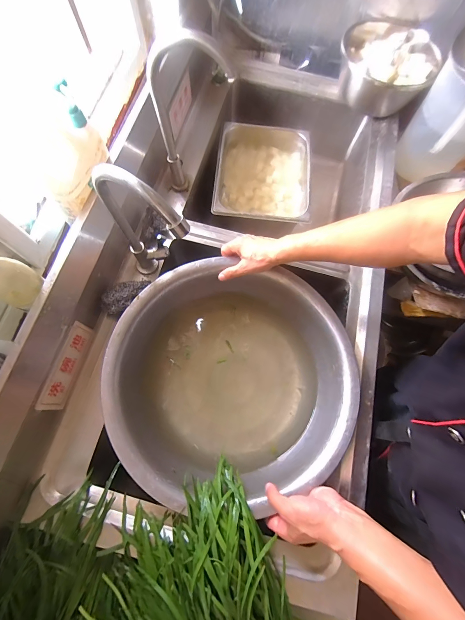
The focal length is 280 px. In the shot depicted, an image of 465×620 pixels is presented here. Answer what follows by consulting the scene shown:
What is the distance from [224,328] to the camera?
671mm

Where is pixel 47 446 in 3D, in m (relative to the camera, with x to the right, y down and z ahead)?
(-0.328, 0.242, 0.496)

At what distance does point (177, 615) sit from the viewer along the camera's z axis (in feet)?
1.331

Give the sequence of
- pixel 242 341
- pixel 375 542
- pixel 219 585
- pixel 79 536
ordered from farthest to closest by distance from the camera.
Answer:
pixel 242 341
pixel 79 536
pixel 219 585
pixel 375 542

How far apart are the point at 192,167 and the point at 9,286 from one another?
484 millimetres

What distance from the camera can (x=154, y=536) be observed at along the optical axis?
45.5 cm

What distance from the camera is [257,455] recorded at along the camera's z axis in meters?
0.584

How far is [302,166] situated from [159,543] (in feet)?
3.093

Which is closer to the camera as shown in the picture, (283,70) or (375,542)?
(375,542)

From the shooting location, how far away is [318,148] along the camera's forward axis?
37.32 inches

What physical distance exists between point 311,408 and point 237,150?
754mm

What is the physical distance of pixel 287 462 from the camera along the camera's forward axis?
0.546 metres

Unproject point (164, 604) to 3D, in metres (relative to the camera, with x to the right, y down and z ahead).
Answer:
(-0.099, 0.432, 0.411)

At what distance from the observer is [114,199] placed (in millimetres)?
412

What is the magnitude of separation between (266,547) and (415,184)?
0.835m

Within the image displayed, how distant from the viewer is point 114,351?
520 mm

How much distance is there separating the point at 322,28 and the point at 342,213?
58.4 cm

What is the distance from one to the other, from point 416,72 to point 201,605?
1197 mm

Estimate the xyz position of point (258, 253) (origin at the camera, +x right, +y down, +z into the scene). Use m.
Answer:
(0.049, -0.105, 0.522)

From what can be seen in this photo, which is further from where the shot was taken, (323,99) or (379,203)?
(323,99)

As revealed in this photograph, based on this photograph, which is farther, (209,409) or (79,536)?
(209,409)

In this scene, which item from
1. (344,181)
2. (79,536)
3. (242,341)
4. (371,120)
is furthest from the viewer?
(344,181)

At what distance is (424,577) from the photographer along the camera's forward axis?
0.315m
